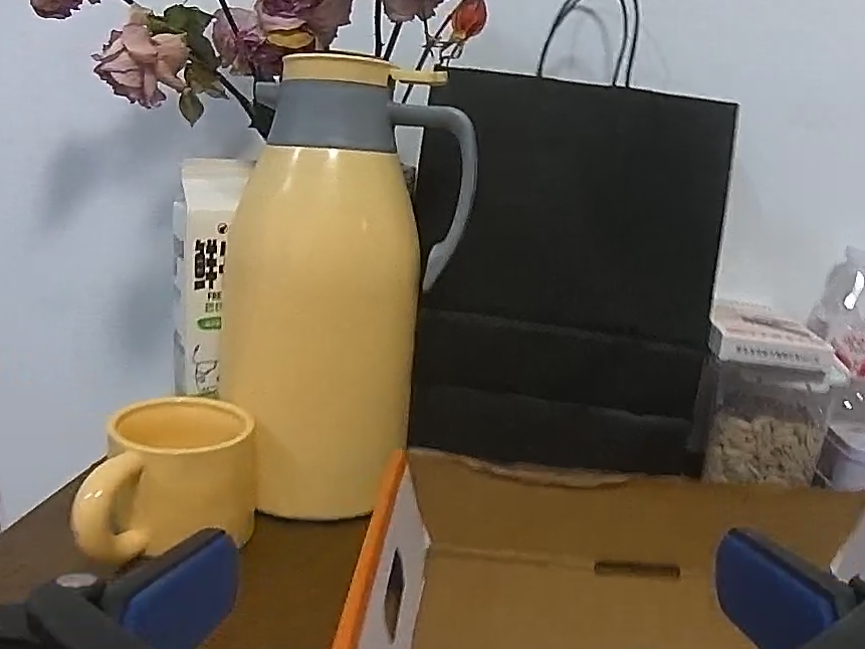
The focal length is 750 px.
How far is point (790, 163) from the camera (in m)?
0.662
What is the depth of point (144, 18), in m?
0.472
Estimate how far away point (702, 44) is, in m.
0.644
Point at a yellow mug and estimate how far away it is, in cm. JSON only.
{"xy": [178, 478], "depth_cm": 40.9}
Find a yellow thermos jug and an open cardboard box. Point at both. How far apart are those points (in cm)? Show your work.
Yellow thermos jug: pixel (323, 302), depth ≈ 46.9 cm
Open cardboard box: pixel (565, 604), depth ≈ 43.3 cm
Difference in the image plane ≈ 23.7 cm
Depth difference = 46.9 - 43.3 = 3.6 cm
Straight-line distance = √(difference in the image plane² + depth difference²) = √(23.7² + 3.6²) = 24.0 cm
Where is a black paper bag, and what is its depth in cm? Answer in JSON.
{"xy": [575, 282], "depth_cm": 60.0}
